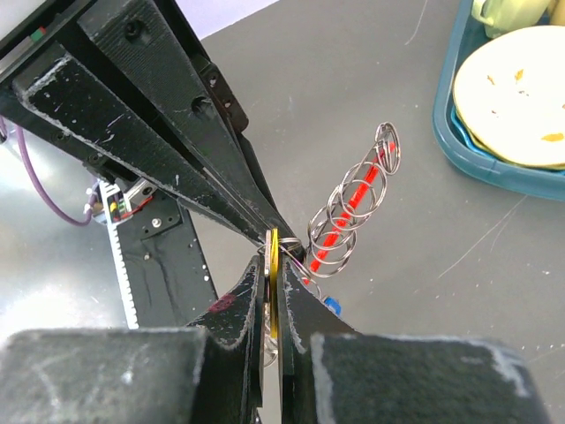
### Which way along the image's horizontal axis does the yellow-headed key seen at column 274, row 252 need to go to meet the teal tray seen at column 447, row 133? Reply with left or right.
right

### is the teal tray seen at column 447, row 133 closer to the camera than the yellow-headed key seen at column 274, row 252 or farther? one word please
farther

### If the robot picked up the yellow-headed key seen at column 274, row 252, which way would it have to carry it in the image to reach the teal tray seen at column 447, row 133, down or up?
up

